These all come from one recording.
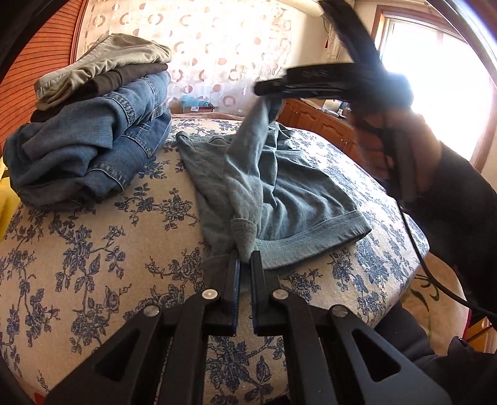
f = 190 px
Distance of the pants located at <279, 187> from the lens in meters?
0.231 m
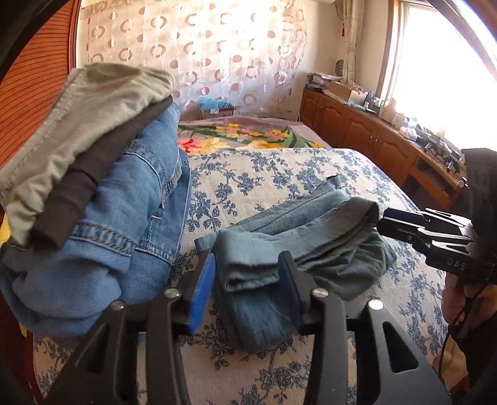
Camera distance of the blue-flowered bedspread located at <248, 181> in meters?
0.293 m
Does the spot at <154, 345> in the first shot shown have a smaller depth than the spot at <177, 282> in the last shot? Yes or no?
yes
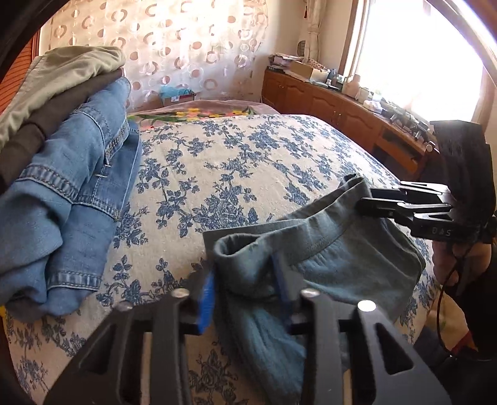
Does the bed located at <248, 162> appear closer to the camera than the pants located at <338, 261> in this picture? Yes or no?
no
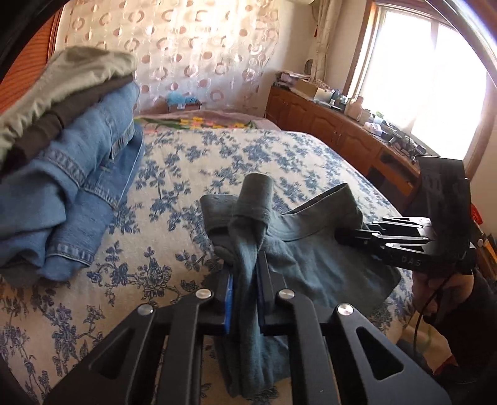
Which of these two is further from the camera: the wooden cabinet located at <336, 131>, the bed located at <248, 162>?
the wooden cabinet
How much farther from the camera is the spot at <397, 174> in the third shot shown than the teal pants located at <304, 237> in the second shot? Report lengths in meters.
0.826 m
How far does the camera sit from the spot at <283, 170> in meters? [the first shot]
0.265 m
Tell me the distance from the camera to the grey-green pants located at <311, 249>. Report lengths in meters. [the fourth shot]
0.171 m
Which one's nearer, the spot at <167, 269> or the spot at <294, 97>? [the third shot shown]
the spot at <167, 269>
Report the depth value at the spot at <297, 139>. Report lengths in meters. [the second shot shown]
1.138 m
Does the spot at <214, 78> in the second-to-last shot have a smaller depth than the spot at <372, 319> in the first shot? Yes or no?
no
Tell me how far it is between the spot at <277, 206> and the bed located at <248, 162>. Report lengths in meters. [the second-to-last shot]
0.084 m
